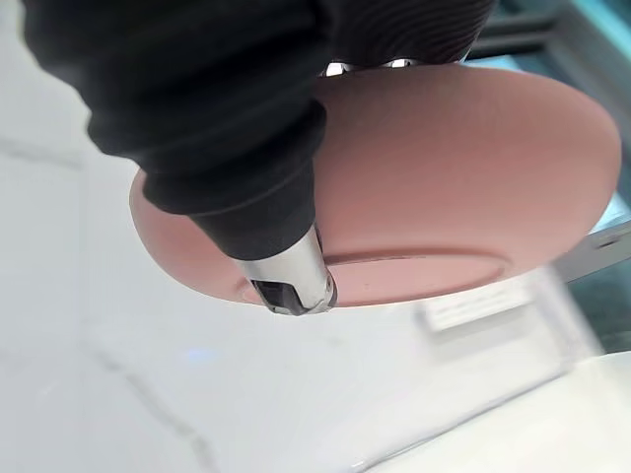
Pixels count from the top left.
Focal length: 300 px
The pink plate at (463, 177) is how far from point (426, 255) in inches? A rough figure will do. 1 inch
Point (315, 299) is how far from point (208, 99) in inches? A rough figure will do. 3 inches
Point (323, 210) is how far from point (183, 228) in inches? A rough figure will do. 2 inches
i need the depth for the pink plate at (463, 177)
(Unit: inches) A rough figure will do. 3 inches
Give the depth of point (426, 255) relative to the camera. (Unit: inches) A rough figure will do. 4 inches
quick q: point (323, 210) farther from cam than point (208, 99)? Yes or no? yes
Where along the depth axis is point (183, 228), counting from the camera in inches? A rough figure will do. 4 inches
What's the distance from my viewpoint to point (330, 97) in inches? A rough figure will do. 3 inches
